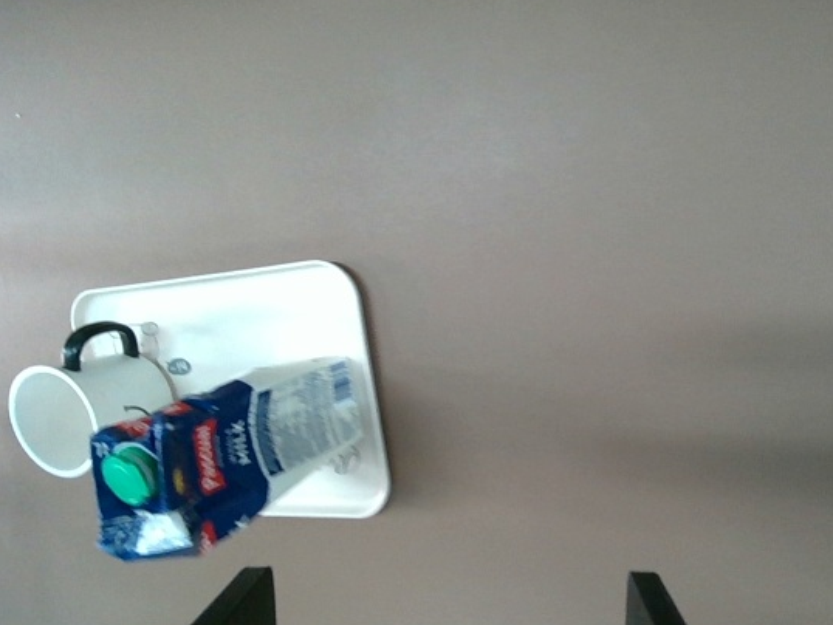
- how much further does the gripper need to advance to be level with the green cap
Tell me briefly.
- 16.0 centimetres.
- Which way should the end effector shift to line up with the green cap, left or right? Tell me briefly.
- It's left for the green cap.
